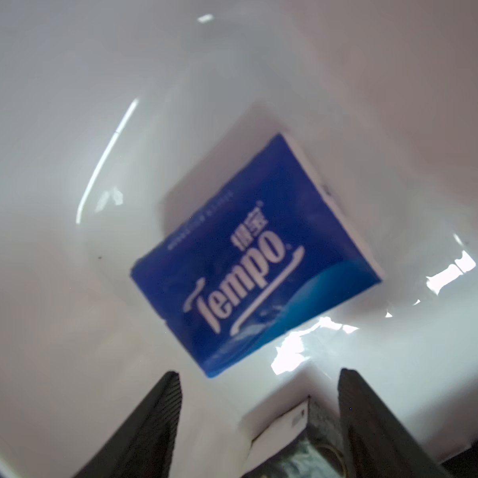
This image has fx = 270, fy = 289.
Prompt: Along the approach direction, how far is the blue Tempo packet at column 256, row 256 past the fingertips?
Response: About 1.2 cm, forward only.

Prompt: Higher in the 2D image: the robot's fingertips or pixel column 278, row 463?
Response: In the 2D image, the robot's fingertips appear higher than pixel column 278, row 463.

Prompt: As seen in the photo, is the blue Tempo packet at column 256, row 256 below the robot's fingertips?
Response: No.

